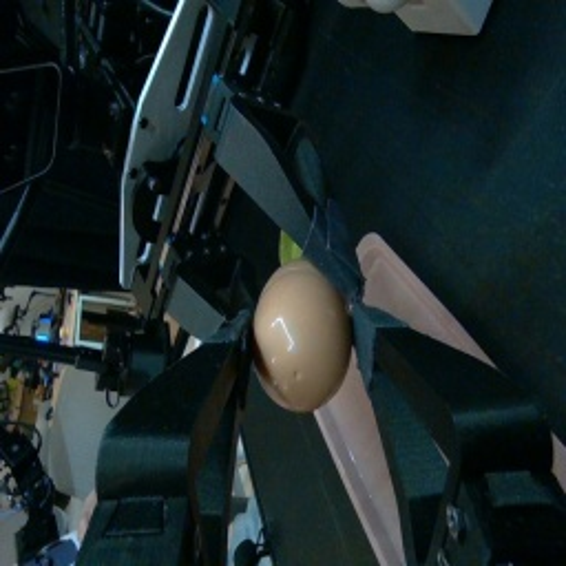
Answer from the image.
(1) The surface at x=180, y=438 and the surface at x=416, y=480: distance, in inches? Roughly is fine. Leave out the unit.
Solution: 3
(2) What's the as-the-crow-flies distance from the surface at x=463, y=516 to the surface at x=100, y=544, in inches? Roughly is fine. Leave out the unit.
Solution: 3
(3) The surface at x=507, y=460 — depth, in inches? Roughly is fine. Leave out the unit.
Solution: 3
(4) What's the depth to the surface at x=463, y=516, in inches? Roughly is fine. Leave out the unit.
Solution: 3
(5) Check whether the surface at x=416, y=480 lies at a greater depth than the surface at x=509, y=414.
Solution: Yes.
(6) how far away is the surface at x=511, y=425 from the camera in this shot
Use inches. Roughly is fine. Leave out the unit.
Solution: 3
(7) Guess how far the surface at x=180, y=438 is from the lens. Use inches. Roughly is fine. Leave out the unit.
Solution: 3
